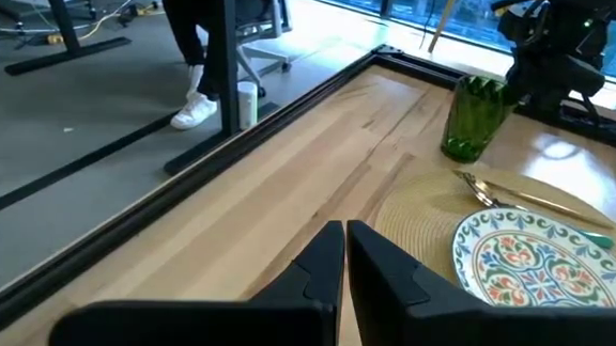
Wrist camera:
Estimate the camera's range to point [569, 238].
Answer: ~40.5 cm
So how far away from us is point [425, 260] in this picture?
Answer: ~37.9 cm
Of point [266, 255] and point [518, 169], which one is farther from the camera?
Answer: Point [518, 169]
Can you tell if point [211, 135] is closer to the camera than point [354, 34]?
Answer: Yes
Taking depth into account, what's the distance between point [425, 260] and point [145, 51]?
Answer: ~252.2 cm
What's the depth of point [145, 51] in this frame?
Answer: ~237.6 cm
distance point [266, 255] and point [518, 169]
Answer: ~41.0 cm
